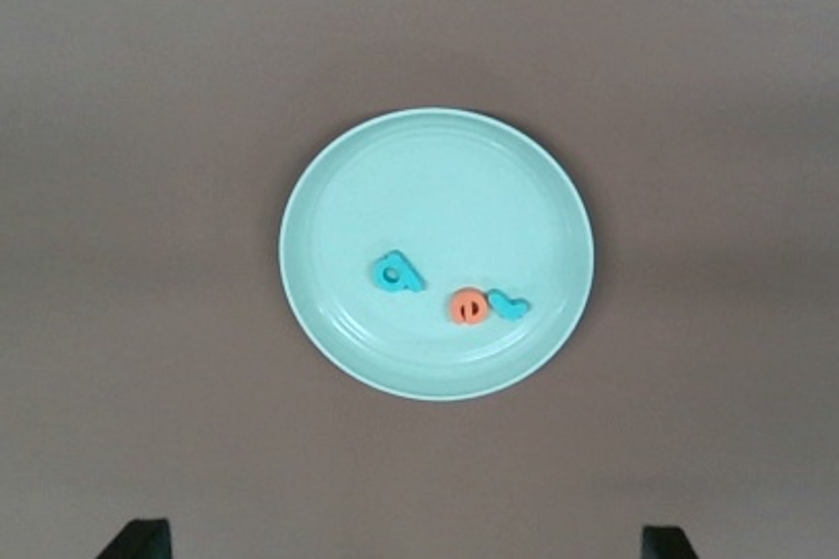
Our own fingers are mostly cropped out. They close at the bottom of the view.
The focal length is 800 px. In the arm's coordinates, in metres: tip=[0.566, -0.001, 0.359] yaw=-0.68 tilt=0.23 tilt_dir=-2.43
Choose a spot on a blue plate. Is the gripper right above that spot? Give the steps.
Blue plate: at (446, 188)
Where the gripper would land: (466, 157)
Gap right in the image ≈ -0.013 m
Gap up in the image ≈ -0.021 m
Image right, in the arm's axes = (cos(yaw), sin(yaw)) = (cos(-0.68), sin(-0.68)) = (0.778, -0.629)
Image up, in the arm's axes = (-sin(yaw), cos(yaw)) = (0.629, 0.778)
Move = gap right · image right + gap up · image up = -0.013 · (0.778, -0.629) + (-0.021) · (0.629, 0.778) = (-0.023, -0.008) m
New position = tip + move = (0.566, -0.001) + (-0.023, -0.008) = (0.543, -0.009) m
Length of the move = √((-0.023)² + (-0.008)²) = 0.024 m
Lined up (within 0.02 m)? 0.024 ≥ 0.02, so no
